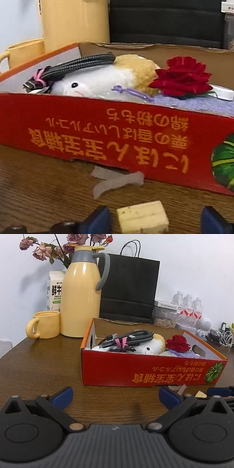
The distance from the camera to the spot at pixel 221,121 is 14.2 cm.
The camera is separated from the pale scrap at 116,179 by 19.1 cm.
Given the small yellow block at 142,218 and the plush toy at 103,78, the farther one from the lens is the plush toy.
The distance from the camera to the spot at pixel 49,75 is 24.4 cm.
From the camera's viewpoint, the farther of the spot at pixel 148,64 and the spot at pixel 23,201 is the spot at pixel 148,64.
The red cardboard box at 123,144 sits 18.7 cm from the camera.
